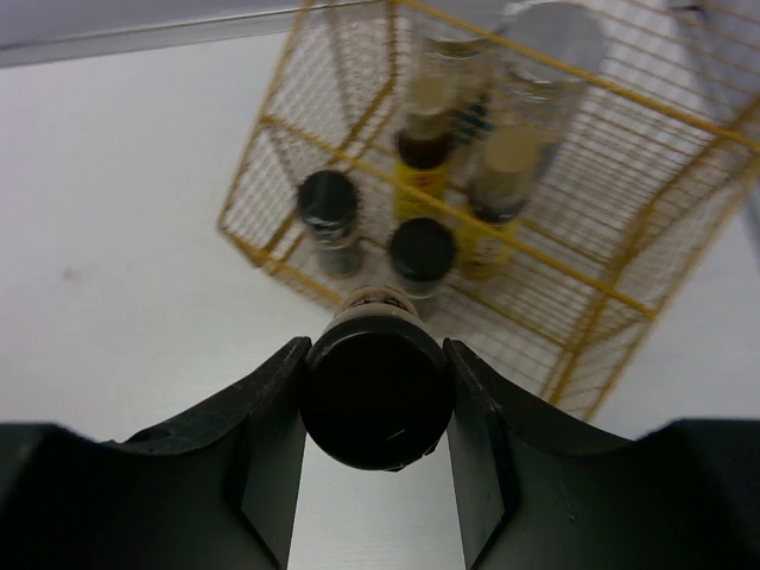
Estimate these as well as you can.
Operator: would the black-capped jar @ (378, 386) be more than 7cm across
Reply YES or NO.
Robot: NO
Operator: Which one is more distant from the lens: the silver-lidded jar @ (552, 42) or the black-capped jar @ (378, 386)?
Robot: silver-lidded jar
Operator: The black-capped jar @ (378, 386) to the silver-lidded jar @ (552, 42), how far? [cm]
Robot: 22.8
